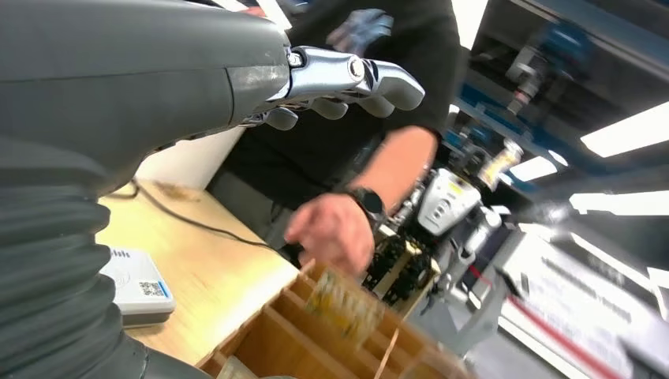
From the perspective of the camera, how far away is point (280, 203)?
27.79 inches

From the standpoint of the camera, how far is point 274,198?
2.315ft

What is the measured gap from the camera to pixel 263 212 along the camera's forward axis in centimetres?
70.3
